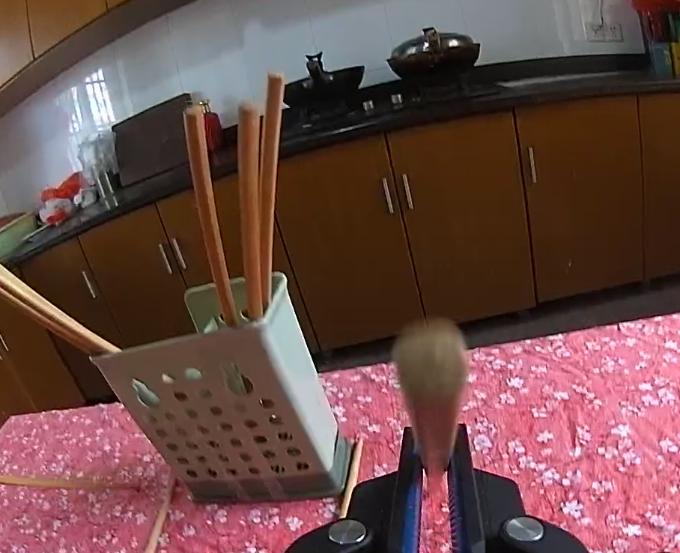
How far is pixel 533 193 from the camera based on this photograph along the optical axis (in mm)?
1308

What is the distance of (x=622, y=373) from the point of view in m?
0.308

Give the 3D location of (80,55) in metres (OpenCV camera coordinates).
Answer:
(-1.243, -1.022, 1.714)

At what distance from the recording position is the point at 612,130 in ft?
3.897

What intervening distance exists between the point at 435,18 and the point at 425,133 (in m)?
0.716

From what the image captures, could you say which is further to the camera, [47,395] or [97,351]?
[47,395]

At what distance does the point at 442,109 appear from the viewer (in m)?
1.245

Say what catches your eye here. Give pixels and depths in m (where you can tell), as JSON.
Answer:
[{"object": "holder", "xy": [234, 408], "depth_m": 0.265}, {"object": "chopstick", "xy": [433, 378]}]

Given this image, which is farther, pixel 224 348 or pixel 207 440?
pixel 207 440

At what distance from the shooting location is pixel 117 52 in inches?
69.89

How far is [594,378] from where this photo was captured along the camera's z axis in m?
0.317

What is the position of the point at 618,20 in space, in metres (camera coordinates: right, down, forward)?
(1.100, -1.146, 1.491)

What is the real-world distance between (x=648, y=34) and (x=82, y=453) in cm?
216.9

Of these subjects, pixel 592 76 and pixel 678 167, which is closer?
pixel 678 167

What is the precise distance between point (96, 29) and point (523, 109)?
1634 millimetres

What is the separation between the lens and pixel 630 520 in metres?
0.197

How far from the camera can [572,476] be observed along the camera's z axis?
0.242m

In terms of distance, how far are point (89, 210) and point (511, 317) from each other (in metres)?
1.722
